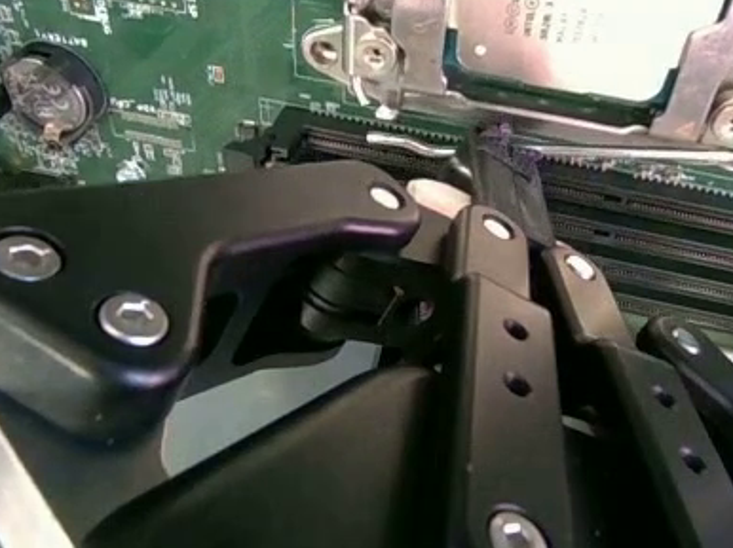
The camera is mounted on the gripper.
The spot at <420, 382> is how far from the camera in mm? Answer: 89
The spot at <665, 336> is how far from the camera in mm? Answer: 116
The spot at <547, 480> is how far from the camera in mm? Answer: 72
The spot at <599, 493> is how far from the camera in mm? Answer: 84
